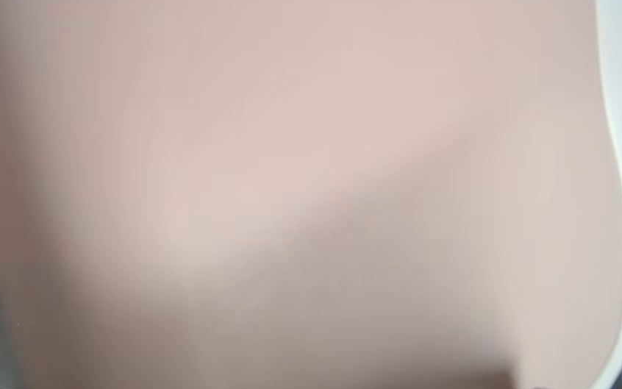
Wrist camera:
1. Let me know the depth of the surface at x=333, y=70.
Relative to the camera, the surface at x=333, y=70 sits at a depth of 58 millimeters.
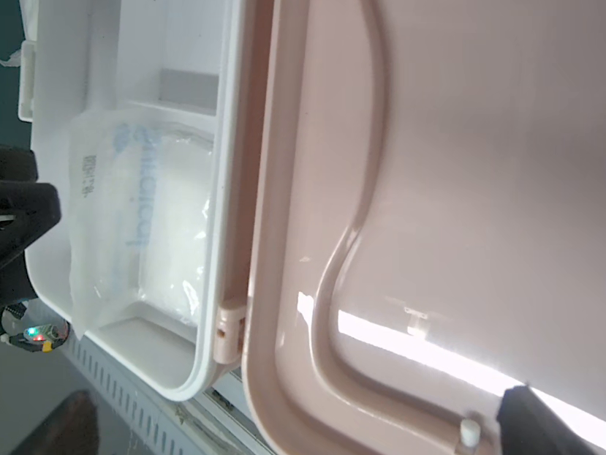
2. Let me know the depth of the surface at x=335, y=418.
Relative to the camera, the surface at x=335, y=418 sits at a depth of 196 millimeters.
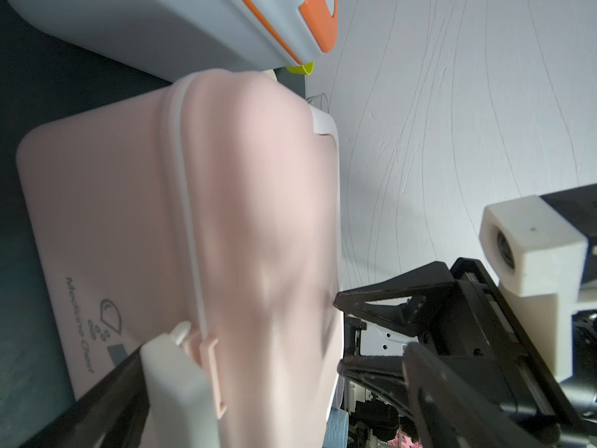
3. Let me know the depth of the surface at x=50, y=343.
Relative to the camera, the surface at x=50, y=343 sits at a depth of 144 millimeters.
